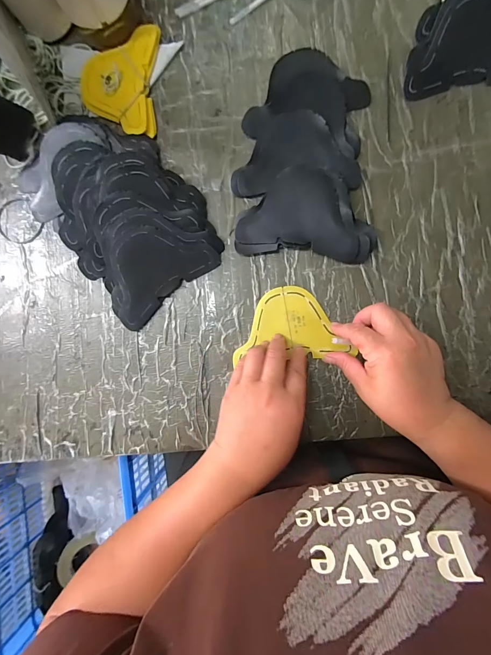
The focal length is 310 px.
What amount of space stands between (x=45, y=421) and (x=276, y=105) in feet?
1.500

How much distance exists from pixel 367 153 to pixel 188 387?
33.7cm

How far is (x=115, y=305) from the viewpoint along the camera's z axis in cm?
36.6

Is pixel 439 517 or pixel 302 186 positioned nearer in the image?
pixel 439 517

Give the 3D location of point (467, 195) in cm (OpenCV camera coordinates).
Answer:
(24.0, -14.4, 33.0)

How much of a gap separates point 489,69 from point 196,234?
0.362m

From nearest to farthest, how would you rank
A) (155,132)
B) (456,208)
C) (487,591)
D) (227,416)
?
(487,591), (227,416), (456,208), (155,132)

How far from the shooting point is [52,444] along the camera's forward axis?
380mm

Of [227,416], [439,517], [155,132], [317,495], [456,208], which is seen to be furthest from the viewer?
[155,132]

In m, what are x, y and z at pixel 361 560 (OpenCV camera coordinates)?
(0.076, 0.151, 0.207)

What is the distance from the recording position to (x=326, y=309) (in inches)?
13.69

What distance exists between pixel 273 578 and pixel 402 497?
0.109m

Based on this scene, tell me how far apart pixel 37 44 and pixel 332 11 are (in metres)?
0.362

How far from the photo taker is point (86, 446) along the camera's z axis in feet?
1.228

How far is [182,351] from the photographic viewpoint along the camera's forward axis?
36.8cm

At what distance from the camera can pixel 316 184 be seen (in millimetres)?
340

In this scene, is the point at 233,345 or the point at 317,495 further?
the point at 233,345

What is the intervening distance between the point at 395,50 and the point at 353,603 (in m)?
0.511

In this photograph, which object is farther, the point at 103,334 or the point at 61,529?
the point at 61,529

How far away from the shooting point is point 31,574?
774 mm

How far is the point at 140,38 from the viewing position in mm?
364

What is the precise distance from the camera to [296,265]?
354 mm

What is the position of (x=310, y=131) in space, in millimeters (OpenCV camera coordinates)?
(73, -221, 343)
